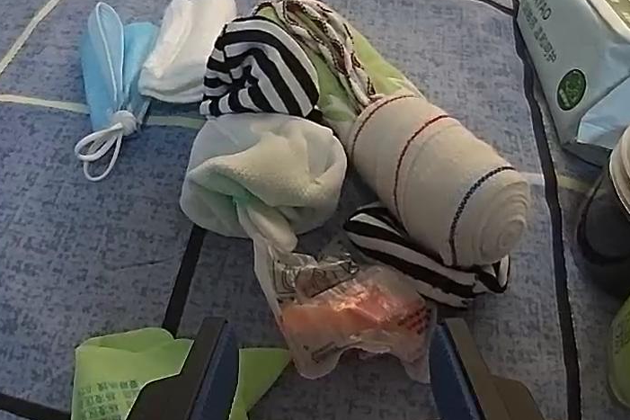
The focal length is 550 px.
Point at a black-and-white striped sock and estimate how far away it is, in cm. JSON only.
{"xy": [375, 227], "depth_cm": 21.5}
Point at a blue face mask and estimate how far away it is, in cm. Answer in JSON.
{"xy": [115, 49], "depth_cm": 26.7}
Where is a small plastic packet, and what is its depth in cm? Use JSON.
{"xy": [334, 305], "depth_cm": 18.2}
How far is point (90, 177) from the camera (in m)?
0.236
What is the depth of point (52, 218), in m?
0.232
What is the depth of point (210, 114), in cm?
23.2
